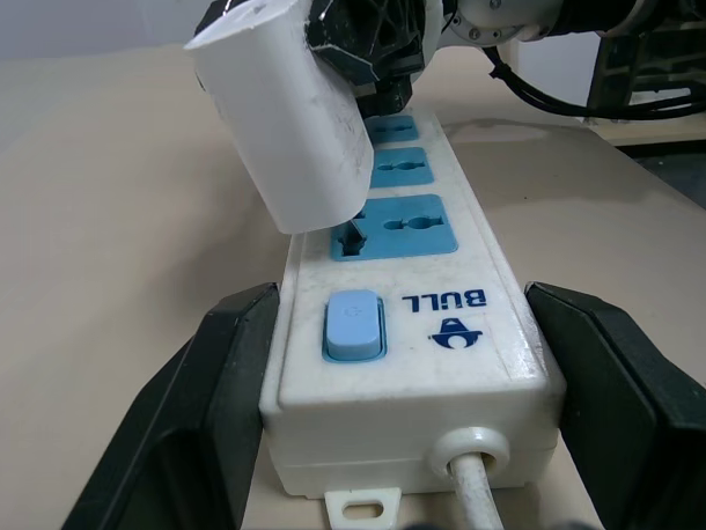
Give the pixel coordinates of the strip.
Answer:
[409, 319]

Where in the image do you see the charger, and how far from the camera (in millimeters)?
[292,117], 84 millimeters

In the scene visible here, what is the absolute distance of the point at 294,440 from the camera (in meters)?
0.088

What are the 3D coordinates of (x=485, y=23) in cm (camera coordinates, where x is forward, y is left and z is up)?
(21.5, -6.3, 11.6)

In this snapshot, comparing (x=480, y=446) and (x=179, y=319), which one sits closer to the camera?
(x=480, y=446)

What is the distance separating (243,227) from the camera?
0.201 meters

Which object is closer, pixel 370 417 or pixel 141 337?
pixel 370 417

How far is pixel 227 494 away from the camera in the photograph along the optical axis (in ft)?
0.220

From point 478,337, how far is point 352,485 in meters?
0.043

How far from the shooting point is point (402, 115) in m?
0.201

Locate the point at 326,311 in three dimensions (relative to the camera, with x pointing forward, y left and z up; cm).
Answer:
(9.9, 0.6, -1.0)

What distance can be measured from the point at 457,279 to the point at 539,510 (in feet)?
0.172

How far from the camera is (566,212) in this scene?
19.6cm

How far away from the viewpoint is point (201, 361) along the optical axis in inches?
2.76

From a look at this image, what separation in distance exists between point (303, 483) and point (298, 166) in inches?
2.64

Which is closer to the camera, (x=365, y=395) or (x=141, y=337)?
(x=365, y=395)

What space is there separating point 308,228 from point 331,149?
1.9 cm

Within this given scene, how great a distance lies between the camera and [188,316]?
0.508ft

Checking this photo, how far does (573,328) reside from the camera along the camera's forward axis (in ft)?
0.264
